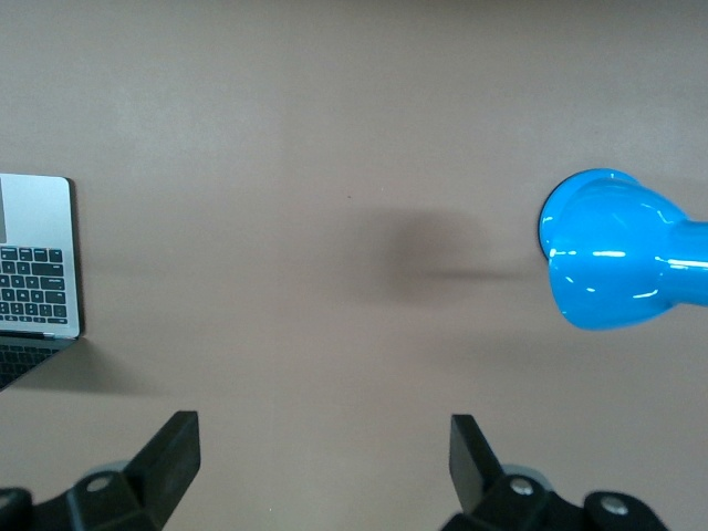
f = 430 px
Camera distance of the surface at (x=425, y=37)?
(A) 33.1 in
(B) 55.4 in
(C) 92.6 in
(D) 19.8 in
D

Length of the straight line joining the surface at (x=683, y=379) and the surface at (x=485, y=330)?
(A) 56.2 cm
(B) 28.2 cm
B

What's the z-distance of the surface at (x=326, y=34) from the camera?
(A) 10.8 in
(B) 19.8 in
B

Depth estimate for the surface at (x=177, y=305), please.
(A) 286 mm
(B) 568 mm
B

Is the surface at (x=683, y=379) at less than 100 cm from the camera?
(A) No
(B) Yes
B

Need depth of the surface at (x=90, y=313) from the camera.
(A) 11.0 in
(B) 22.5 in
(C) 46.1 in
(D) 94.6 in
B

